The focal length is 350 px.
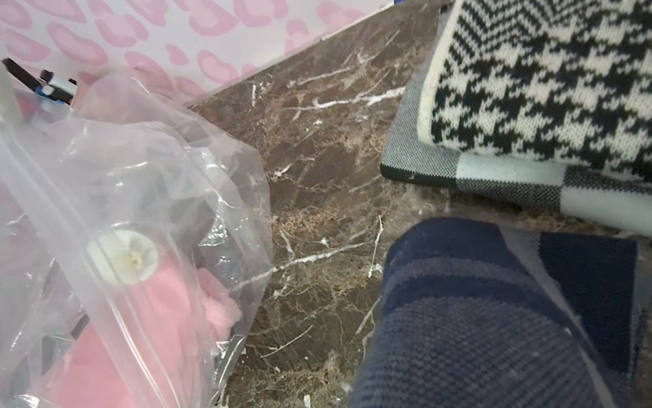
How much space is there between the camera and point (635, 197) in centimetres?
18.2

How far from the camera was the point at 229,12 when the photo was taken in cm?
52.6

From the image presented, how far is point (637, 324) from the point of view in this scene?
0.566ft

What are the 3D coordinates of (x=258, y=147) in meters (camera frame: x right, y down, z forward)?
(-0.081, -0.065, 0.482)

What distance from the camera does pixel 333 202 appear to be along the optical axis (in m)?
0.365

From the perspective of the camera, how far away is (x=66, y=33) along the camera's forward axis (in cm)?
61.6

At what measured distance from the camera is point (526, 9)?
229mm

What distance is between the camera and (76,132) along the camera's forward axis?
0.920 feet

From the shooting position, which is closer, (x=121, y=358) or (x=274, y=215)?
(x=121, y=358)

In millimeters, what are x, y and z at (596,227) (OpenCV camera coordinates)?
(183, 14, 209)

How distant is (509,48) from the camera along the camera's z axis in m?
0.225

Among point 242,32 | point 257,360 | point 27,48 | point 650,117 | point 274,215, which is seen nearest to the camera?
point 650,117

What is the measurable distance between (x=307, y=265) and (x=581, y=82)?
0.265 m

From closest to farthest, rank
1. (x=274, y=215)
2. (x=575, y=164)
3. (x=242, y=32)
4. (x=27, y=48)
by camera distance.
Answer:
(x=575, y=164)
(x=274, y=215)
(x=242, y=32)
(x=27, y=48)

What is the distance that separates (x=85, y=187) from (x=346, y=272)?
0.196m

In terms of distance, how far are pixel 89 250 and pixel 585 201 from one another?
0.306m

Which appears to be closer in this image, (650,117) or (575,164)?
(650,117)

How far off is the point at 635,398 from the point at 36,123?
398 millimetres

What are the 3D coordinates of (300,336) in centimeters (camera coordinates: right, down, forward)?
(-2.2, 11.7, 32.5)

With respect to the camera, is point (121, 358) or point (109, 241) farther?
point (109, 241)

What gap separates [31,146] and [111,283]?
9.2cm

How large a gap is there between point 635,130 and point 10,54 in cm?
84.7

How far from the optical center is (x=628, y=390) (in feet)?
0.537
